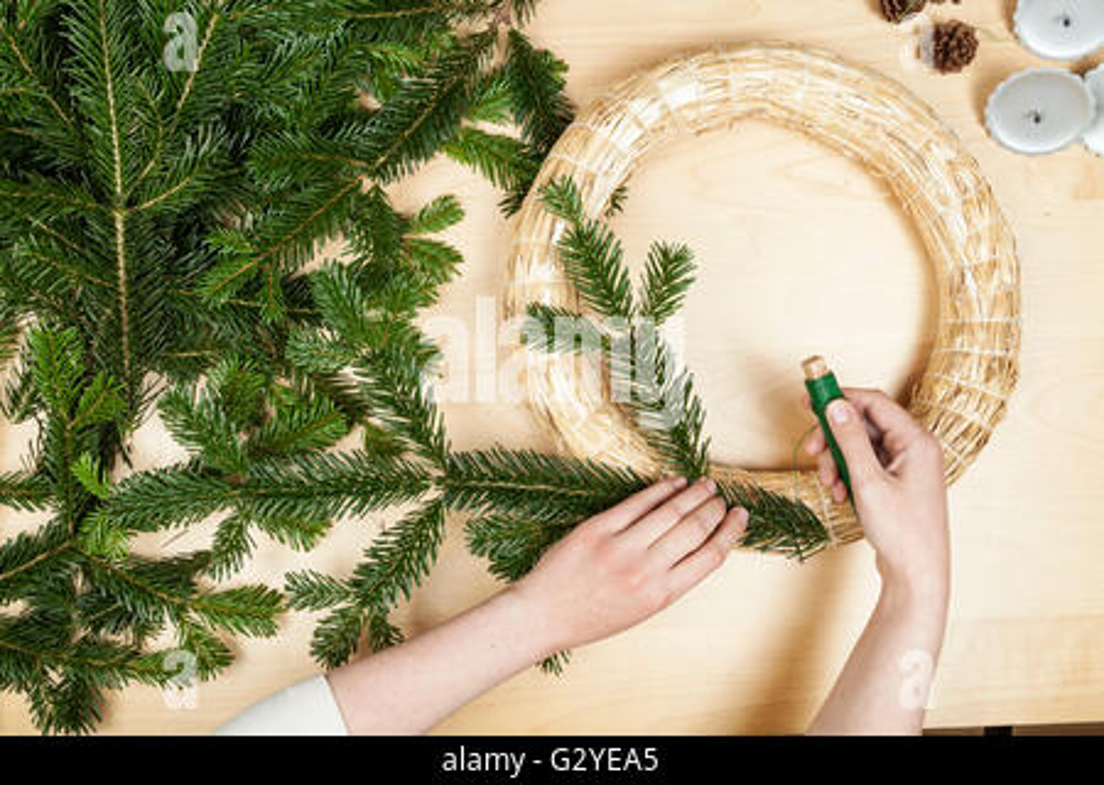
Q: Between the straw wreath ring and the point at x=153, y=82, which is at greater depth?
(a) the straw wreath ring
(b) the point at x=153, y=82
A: (a)
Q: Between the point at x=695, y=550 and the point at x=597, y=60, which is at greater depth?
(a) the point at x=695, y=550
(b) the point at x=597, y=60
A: (b)
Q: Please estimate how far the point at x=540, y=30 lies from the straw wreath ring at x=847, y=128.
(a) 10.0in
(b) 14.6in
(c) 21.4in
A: (a)
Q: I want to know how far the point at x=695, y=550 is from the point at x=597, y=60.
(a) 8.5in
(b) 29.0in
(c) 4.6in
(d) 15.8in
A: (d)
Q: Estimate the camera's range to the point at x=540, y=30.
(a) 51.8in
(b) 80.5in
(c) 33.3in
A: (c)
